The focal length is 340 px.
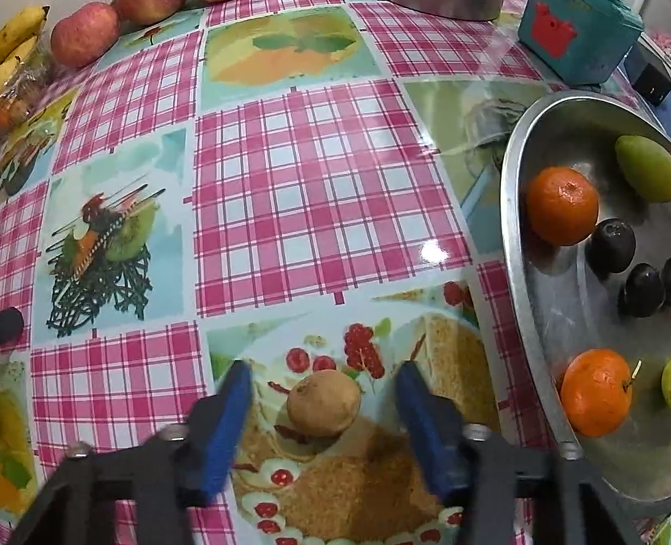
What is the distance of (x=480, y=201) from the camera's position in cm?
15.0

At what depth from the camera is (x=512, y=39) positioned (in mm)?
204

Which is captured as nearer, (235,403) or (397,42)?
(235,403)

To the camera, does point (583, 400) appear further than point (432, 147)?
No

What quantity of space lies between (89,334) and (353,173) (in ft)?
0.51

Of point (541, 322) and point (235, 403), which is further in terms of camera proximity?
point (541, 322)

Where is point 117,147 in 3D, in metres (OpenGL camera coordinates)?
(-0.140, 0.083, -0.173)

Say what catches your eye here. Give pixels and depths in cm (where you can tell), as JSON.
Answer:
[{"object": "teal box", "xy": [580, 37]}, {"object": "tabletop", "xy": [322, 191], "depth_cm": 15.3}, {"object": "brown fruit", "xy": [323, 403], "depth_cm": 10.6}, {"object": "pointed green fruit", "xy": [647, 168]}]

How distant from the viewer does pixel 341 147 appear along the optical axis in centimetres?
16.2

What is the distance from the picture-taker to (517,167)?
118 mm

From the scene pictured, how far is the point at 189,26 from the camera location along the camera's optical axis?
22.1 centimetres

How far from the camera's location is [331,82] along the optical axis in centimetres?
17.9

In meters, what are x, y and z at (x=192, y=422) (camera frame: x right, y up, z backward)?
(-0.038, -0.040, -0.077)

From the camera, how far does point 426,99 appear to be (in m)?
0.17

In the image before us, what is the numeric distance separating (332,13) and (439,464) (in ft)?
0.96

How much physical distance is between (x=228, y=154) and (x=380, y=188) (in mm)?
81

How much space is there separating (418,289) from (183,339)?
103 millimetres

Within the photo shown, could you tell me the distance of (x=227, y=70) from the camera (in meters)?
0.19
